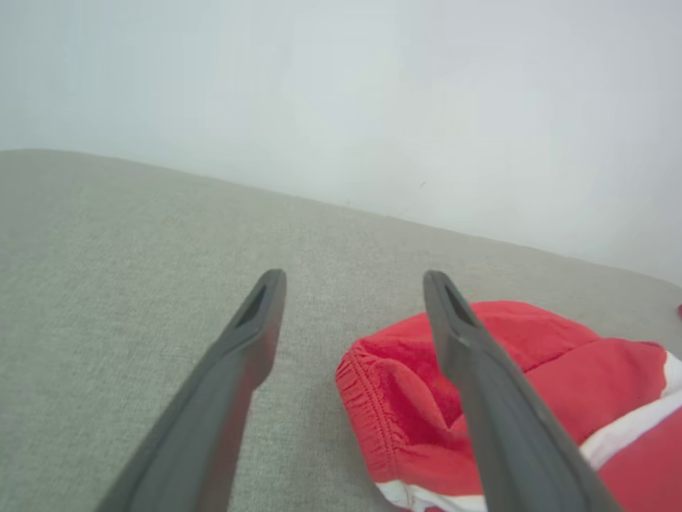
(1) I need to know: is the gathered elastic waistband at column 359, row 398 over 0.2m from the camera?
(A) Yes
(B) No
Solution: (B)
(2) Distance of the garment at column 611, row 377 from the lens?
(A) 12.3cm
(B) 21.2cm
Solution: (B)
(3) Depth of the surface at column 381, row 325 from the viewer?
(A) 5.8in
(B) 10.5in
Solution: (B)
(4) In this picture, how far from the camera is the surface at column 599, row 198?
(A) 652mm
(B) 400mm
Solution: (A)
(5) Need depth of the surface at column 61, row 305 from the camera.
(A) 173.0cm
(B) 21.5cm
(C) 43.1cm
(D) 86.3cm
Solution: (B)
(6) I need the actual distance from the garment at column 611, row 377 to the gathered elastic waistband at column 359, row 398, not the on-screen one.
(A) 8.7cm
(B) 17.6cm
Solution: (B)
